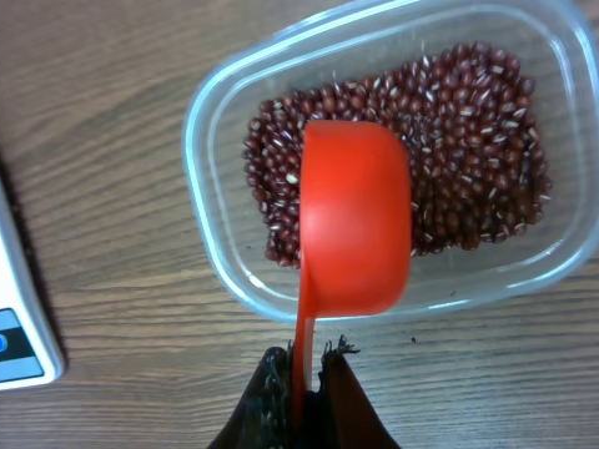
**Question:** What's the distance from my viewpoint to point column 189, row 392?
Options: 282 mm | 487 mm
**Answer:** 282 mm

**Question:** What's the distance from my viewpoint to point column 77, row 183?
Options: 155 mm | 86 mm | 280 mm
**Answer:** 280 mm

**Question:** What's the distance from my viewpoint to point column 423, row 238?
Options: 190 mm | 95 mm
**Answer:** 190 mm

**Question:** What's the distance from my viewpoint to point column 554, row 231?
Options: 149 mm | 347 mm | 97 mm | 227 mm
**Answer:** 149 mm

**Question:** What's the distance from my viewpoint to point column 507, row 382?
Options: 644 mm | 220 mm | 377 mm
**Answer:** 220 mm

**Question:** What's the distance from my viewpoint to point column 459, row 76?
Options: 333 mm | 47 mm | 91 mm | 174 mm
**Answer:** 174 mm

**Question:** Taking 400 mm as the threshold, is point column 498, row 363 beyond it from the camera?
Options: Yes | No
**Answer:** No

